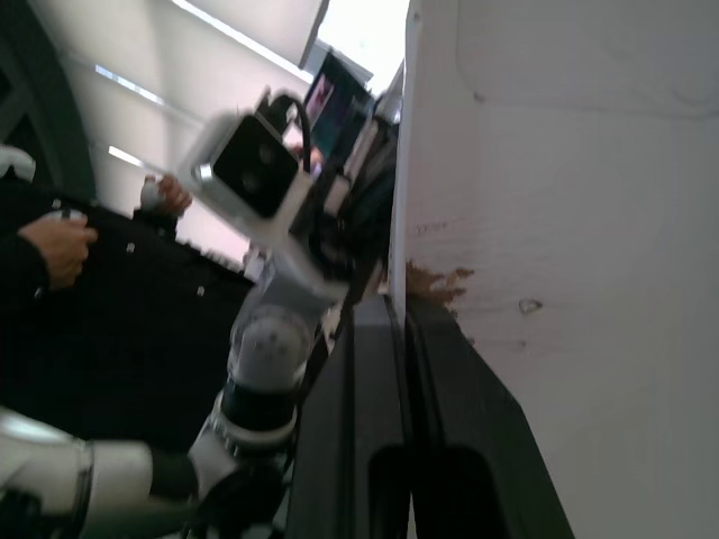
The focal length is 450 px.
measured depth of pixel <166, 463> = 32 centimetres.
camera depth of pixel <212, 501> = 33 centimetres.
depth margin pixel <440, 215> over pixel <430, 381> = 5 centimetres.
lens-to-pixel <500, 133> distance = 13 centimetres.
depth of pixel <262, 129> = 21 centimetres.
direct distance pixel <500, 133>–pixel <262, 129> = 12 centimetres.
